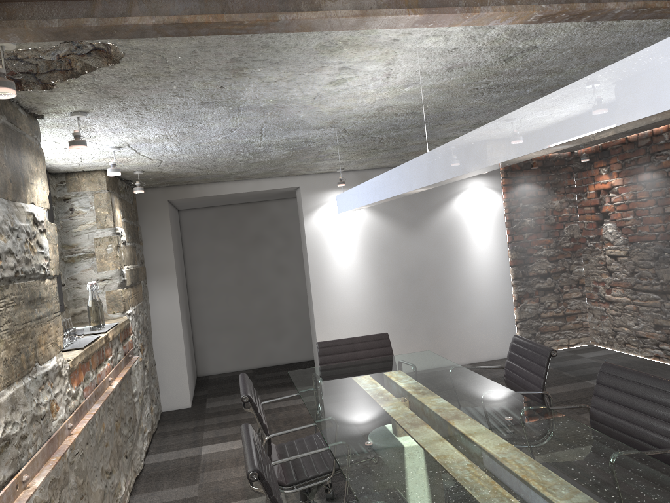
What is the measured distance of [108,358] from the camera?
3.42 m

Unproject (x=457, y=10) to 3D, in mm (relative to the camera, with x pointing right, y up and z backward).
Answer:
(338, 667, -1605)

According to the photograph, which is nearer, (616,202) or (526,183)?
(616,202)

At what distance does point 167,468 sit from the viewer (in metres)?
4.07

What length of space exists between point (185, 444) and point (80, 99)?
3.06 m

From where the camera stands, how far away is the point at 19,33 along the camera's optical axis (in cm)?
142

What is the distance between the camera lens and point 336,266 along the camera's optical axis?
232 inches

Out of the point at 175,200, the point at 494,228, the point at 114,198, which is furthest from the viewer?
the point at 494,228

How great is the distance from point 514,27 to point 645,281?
295 cm

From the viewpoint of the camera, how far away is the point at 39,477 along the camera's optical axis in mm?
1949

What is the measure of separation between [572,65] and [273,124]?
1.55 metres

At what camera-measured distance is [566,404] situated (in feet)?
14.8

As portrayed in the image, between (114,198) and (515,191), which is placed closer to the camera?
(114,198)

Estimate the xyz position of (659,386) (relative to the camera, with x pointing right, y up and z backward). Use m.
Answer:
(1.19, -0.50, -2.13)

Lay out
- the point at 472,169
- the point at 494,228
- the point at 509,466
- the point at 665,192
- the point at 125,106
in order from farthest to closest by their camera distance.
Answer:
the point at 494,228 > the point at 665,192 > the point at 125,106 > the point at 509,466 > the point at 472,169

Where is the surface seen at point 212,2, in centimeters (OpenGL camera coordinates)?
(-32, 65, -152)

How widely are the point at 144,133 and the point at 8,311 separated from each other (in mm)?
1421

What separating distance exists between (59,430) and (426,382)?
168cm

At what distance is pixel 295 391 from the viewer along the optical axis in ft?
19.0

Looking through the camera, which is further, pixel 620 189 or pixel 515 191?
pixel 515 191

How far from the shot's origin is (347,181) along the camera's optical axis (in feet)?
19.4

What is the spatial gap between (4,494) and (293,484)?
1.22m

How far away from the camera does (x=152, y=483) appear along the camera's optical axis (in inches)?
151
